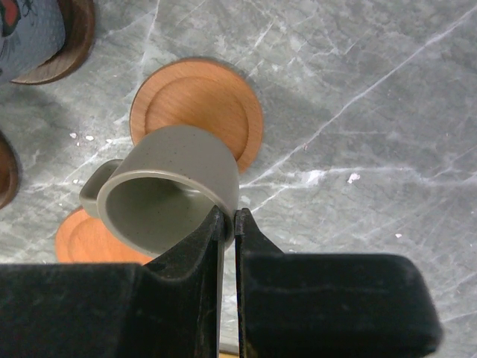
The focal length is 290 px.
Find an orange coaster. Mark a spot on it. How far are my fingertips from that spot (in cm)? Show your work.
Where the fingertips would meet: pixel (237, 210), depth ≈ 14.9 cm
Orange coaster: pixel (197, 92), depth ≈ 18.9 cm
Forward = object depth − fingertip depth = 18.9 − 14.9 = 4.0 cm
Right of the fingertips ≈ -2.7 cm
Down from the fingertips ≈ -7.1 cm
Distance = √(forward² + right² + down²) = √(4.0² + (-2.7)² + (-7.1)²) = 8.6 cm
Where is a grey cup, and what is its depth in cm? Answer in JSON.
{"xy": [151, 197], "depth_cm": 17.3}
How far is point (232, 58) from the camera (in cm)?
18.8
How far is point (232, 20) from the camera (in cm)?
17.9
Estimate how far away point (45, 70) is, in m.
0.177
